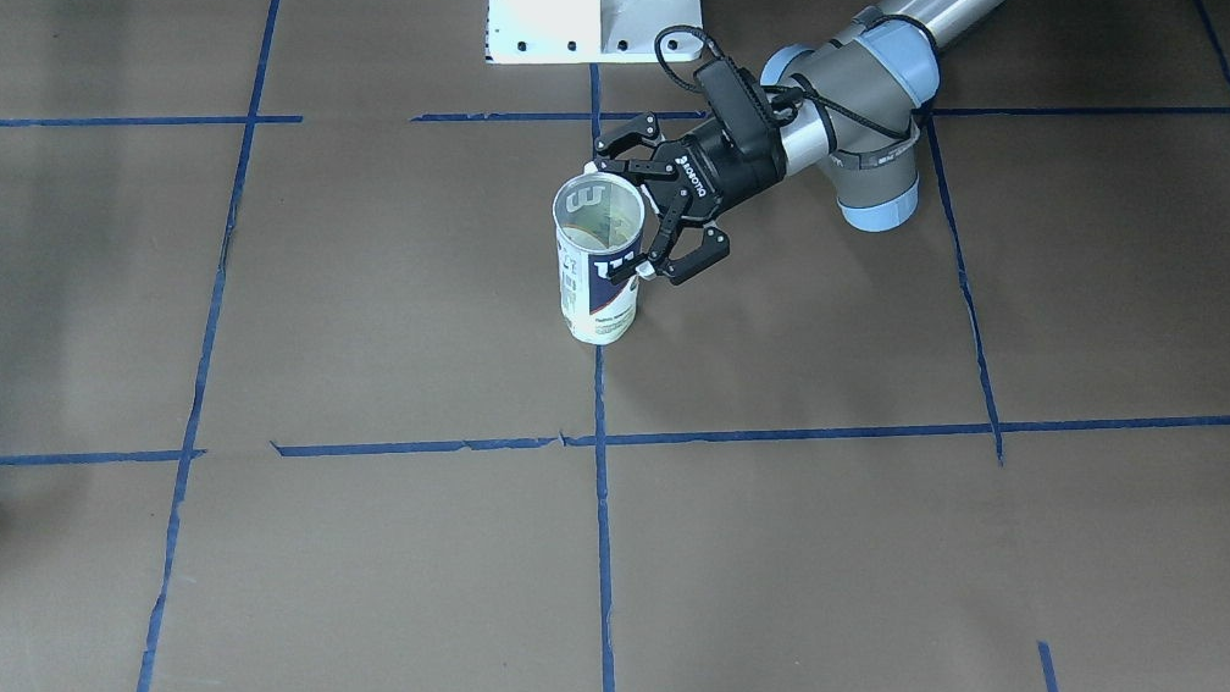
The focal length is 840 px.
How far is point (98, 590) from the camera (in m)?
0.756
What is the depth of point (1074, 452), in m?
0.854
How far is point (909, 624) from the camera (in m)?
0.775
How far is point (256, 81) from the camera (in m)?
0.997
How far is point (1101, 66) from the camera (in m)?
1.066
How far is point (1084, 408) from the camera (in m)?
0.872
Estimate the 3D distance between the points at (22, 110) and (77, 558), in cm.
54.0
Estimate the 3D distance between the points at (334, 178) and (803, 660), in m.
0.707
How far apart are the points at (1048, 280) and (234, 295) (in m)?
0.876
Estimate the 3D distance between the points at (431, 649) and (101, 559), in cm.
31.8
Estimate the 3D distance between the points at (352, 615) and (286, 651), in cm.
6.1
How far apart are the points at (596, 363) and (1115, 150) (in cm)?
67.9
